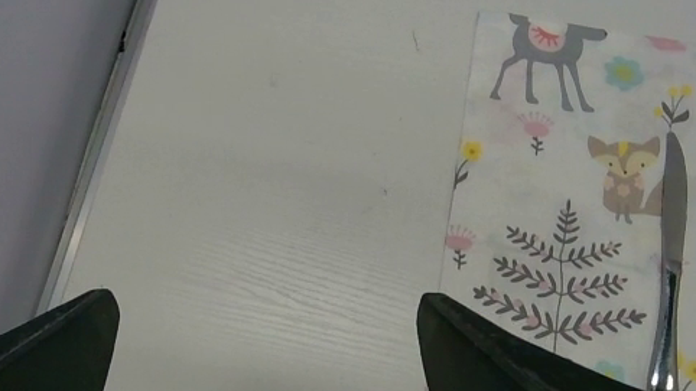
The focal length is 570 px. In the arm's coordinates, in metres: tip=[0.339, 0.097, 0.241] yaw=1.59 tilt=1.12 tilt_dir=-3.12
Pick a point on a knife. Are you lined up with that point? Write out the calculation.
Knife: at (669, 267)
Spot straight below the gripper: (277, 346)
Gap right in the picture: about 0.260 m
Gap up in the picture: about 0.052 m
Picture right, in the arm's axes = (cos(yaw), sin(yaw)) = (cos(1.59), sin(1.59)) = (-0.019, 1.000)
Picture up, in the arm's axes = (-sin(yaw), cos(yaw)) = (-1.000, -0.019)
Move = gap right * picture right + gap up * picture up = 0.260 * (-0.019, 1.000) + 0.052 * (-1.000, -0.019) = (-0.057, 0.259) m
Goal = tip + move = (0.339, 0.097) + (-0.057, 0.259) = (0.282, 0.356) m
Length of the move = sqrt((-0.057)^2 + 0.259^2) = 0.265 m
Lined up (within 0.02 m)? 0.265 >= 0.02, so no
